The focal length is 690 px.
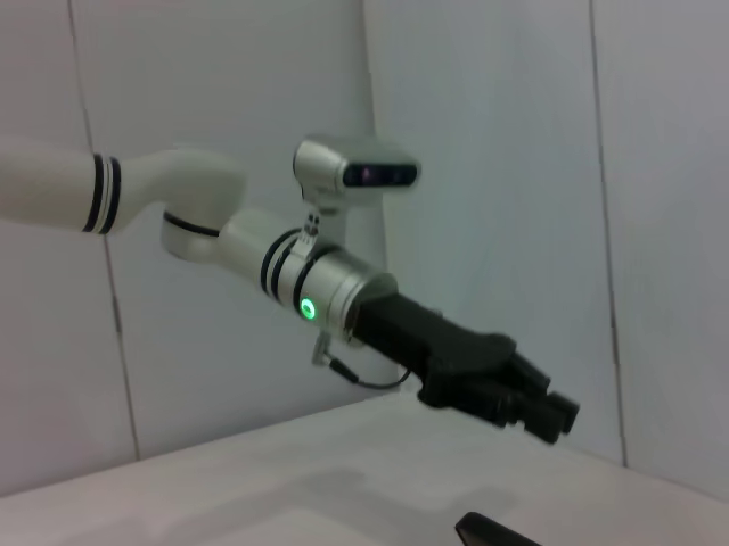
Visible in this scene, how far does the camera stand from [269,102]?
2.971 ft

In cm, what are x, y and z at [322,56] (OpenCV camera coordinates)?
(-6.7, -29.6, 93.6)

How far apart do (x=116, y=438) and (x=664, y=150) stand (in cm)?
67.7

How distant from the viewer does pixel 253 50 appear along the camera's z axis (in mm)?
893

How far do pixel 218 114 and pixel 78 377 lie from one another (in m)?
0.36

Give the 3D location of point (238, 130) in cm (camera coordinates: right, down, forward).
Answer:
(-17.1, -18.5, 88.6)

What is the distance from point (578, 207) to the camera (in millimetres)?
697

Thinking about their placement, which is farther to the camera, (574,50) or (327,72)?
(327,72)

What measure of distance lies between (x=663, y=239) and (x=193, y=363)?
0.57m

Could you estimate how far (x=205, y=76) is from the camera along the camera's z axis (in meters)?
0.86

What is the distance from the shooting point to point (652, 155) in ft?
2.08

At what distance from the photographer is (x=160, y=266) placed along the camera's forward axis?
85.0 cm

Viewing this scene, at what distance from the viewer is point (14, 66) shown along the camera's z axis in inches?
29.86

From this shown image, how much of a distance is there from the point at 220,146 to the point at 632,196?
0.49 meters

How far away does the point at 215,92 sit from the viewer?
87.0cm
